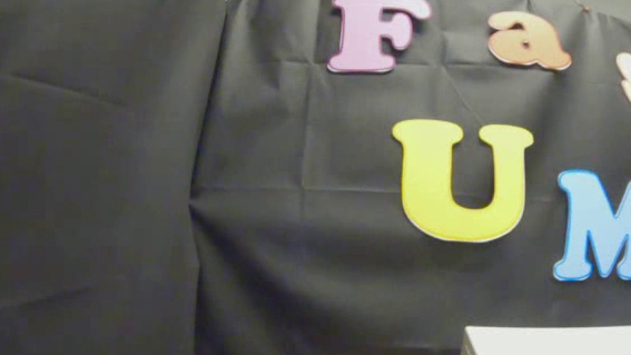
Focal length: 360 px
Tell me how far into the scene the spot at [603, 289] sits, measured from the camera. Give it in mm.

672 mm.

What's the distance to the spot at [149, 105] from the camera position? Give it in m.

0.745 m.

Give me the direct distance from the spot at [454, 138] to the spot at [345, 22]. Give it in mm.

523 mm.

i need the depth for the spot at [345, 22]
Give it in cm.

100.3 cm.

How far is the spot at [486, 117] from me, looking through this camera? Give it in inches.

33.5 in.

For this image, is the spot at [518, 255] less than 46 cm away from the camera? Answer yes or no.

No.

